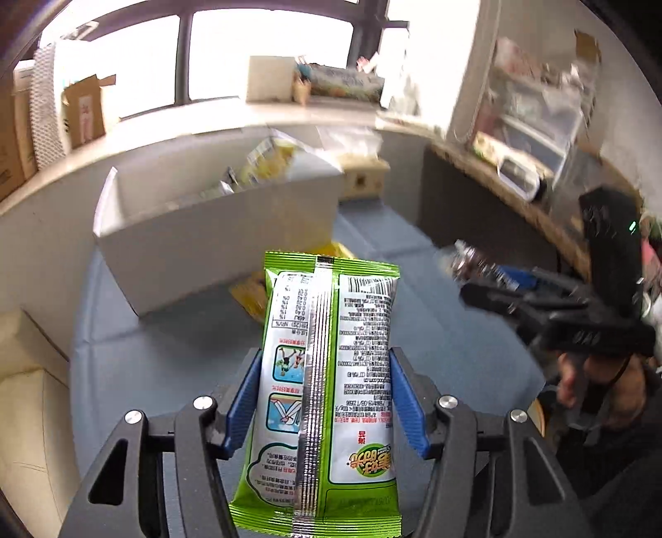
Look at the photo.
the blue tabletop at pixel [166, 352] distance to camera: 22.2 cm
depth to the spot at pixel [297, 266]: 12.5 cm
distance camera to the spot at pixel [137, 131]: 39.1 cm
